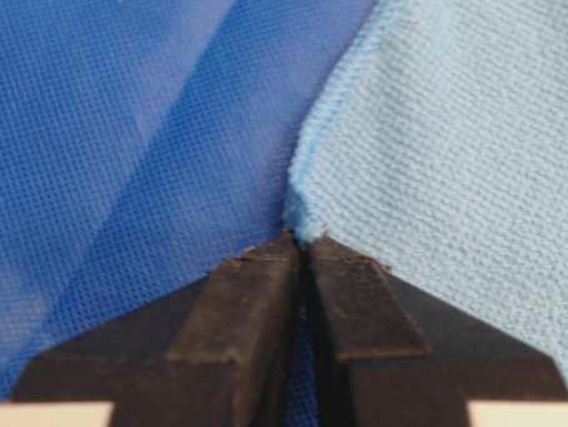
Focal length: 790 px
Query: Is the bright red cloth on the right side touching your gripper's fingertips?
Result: The cloth on the right touching my fingertips is pale blue, not red.
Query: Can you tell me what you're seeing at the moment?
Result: I see my dark gripper fingers at the edge of a light blue cloth, with a deeper blue cloth to the left.
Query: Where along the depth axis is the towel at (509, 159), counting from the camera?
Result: 17.2 cm.
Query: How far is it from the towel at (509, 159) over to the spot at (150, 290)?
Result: 8.2 cm.
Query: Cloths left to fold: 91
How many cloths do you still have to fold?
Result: 91 cloths.
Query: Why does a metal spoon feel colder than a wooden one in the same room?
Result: Metal conducts heat away from your hand faster than wood does.
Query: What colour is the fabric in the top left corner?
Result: The fabric in the top left corner is deep blue.
